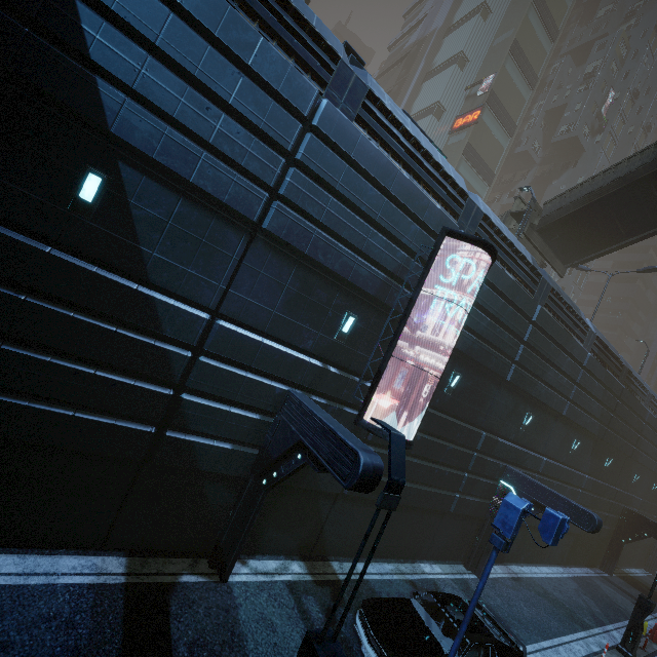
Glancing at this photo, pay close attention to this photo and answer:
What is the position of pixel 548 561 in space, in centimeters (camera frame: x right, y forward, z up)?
(1341, 2000, -1416)

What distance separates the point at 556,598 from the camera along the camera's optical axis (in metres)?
15.9

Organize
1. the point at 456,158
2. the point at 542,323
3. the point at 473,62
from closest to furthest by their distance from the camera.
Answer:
the point at 542,323
the point at 456,158
the point at 473,62

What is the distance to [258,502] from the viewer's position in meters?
8.24

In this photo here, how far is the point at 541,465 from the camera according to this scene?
55.7ft

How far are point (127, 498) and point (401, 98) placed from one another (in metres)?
48.4

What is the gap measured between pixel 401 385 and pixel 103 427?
846 cm

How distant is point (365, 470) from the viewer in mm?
5844

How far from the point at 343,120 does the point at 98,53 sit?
511cm

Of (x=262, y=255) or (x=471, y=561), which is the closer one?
(x=262, y=255)

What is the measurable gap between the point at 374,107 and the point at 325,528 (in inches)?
507

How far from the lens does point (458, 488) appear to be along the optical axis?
44.7 ft

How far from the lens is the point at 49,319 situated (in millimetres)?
6164

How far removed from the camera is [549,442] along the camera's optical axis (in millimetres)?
17297

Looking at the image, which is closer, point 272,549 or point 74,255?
point 74,255

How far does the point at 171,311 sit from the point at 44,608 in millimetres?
5820

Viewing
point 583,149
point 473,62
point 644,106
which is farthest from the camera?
point 644,106

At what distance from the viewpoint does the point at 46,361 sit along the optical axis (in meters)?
6.26

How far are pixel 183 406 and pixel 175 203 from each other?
4505 mm

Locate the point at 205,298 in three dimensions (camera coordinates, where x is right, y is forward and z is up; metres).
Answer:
(-2.86, 7.65, 0.71)

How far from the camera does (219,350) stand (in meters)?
7.80

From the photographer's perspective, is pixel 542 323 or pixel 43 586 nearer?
pixel 43 586

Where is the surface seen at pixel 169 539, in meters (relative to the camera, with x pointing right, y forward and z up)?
(-3.99, 8.27, -5.31)
